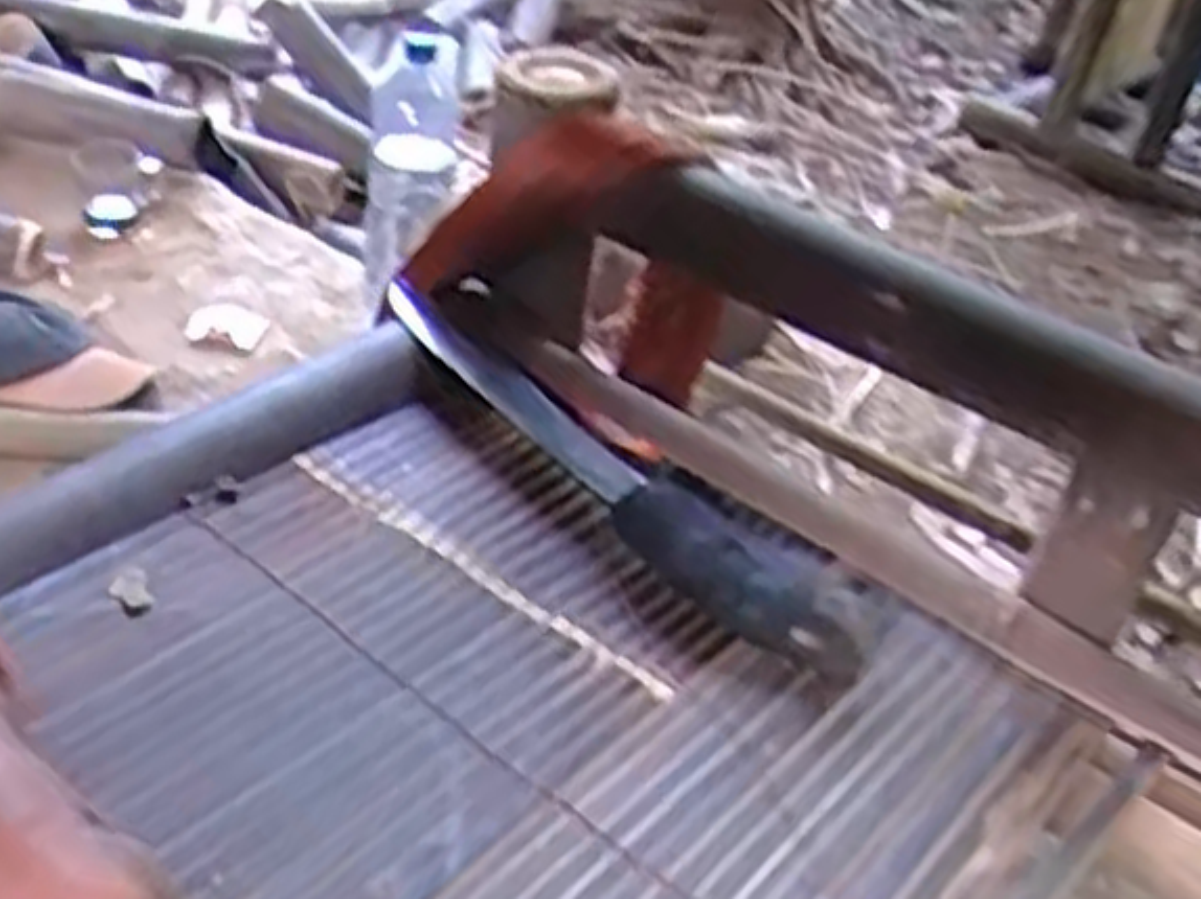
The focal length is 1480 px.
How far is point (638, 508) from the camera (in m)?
0.777
